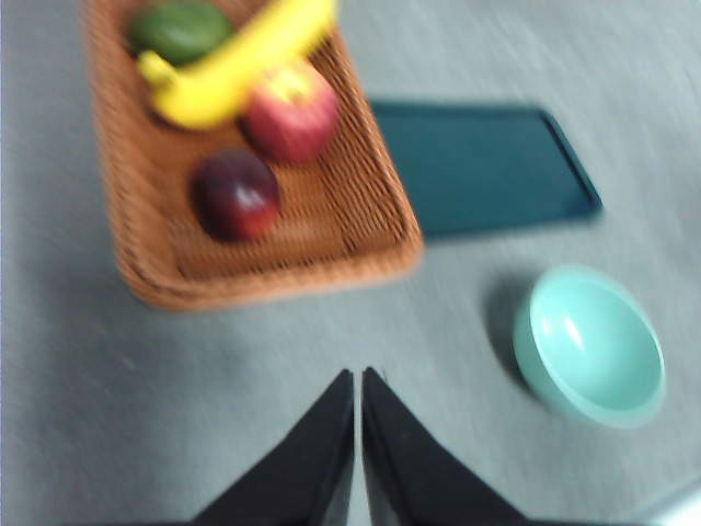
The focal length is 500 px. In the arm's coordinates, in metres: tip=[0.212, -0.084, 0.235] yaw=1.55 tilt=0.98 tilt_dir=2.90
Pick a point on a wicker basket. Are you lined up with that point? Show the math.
Wicker basket: at (362, 235)
Where the gripper would land if it went straight down: (251, 510)
Offset right in the picture ≈ 0.058 m
Offset up in the picture ≈ 0.187 m
Picture right, in the arm's axes = (cos(yaw), sin(yaw)) = (cos(1.55), sin(1.55)) = (0.021, 1.000)
Picture up, in the arm's axes = (-sin(yaw), cos(yaw)) = (-1.000, 0.021)
Move = offset right * picture right + offset up * picture up = 0.058 * (0.021, 1.000) + 0.187 * (-1.000, 0.021) = (-0.186, 0.062) m
New position = tip + move = (0.212, -0.084) + (-0.186, 0.062) = (0.026, -0.022) m
Distance to move = sqrt((-0.186)^2 + 0.062^2) = 0.196 m
Lined up (within 0.02 m)? 0.196 >= 0.02, so no
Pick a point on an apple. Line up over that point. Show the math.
Apple: at (290, 110)
Where the gripper would land if it went straight down: (251, 510)
Offset right in the picture ≈ -0.012 m, ignoring height (the point only appears right of the landing spot because of the viewpoint)
Offset up in the picture ≈ 0.245 m
Picture right, in the arm's axes = (cos(yaw), sin(yaw)) = (cos(1.55), sin(1.55)) = (0.021, 1.000)
Picture up, in the arm's axes = (-sin(yaw), cos(yaw)) = (-1.000, 0.021)
Move = offset right * picture right + offset up * picture up = -0.012 * (0.021, 1.000) + 0.245 * (-1.000, 0.021) = (-0.245, -0.007) m
New position = tip + move = (0.212, -0.084) + (-0.245, -0.007) = (-0.033, -0.091) m
Distance to move = sqrt((-0.245)^2 + (-0.007)^2) = 0.245 m
Lined up to begin with (within 0.02 m)? 0.245 >= 0.02, so no
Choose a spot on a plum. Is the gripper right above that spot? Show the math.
Plum: at (236, 196)
Where the gripper would land if it went straight down: (251, 510)
Offset right in the picture ≈ -0.039 m
Offset up in the picture ≈ 0.167 m
Picture right, in the arm's axes = (cos(yaw), sin(yaw)) = (cos(1.55), sin(1.55)) = (0.021, 1.000)
Picture up, in the arm's axes = (-sin(yaw), cos(yaw)) = (-1.000, 0.021)
Move = offset right * picture right + offset up * picture up = -0.039 * (0.021, 1.000) + 0.167 * (-1.000, 0.021) = (-0.168, -0.035) m
New position = tip + move = (0.212, -0.084) + (-0.168, -0.035) = (0.044, -0.119) m
Distance to move = sqrt((-0.168)^2 + (-0.035)^2) = 0.172 m
Lined up (within 0.02 m)? 0.172 >= 0.02, so no
